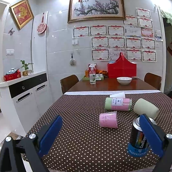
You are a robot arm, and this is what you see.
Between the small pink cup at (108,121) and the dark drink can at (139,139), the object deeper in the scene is the small pink cup.
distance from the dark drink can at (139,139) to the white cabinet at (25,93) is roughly 1362 mm
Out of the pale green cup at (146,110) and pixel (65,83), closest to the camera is the pale green cup at (146,110).
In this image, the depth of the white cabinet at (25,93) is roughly 1145 mm.
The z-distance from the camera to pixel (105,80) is 1229 mm.
